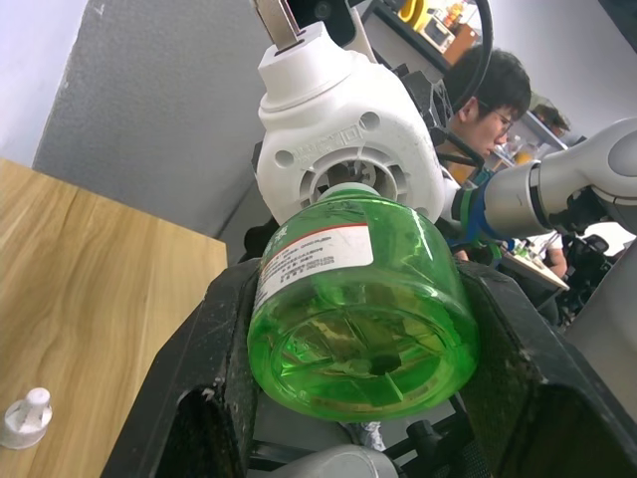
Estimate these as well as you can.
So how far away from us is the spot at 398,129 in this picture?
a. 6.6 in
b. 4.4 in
b. 4.4 in
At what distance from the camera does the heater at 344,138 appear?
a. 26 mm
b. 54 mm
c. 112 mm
c. 112 mm
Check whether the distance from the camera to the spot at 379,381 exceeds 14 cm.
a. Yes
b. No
b. No
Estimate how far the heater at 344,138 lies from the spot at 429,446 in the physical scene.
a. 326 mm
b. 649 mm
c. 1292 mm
b. 649 mm
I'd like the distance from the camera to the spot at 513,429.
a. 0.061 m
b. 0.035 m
a. 0.061 m
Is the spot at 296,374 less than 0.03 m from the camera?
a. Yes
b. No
b. No
